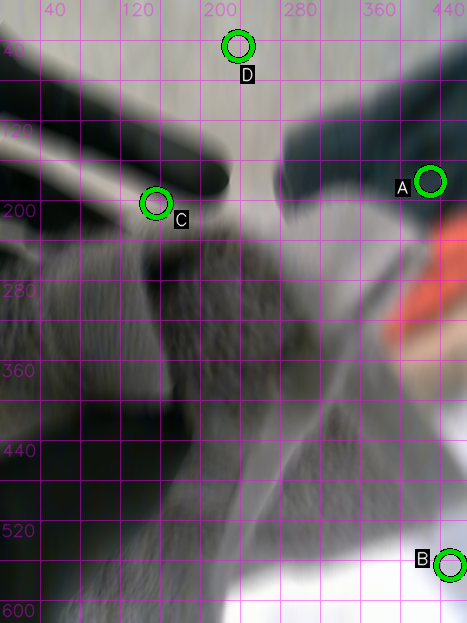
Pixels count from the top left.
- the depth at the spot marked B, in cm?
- roughly 30.8 cm
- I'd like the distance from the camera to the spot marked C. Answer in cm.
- roughly 67.8 cm
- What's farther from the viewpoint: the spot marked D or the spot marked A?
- the spot marked D
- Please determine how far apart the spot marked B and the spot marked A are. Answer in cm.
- roughly 22.7 cm
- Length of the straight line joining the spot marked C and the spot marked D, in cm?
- roughly 21.2 cm
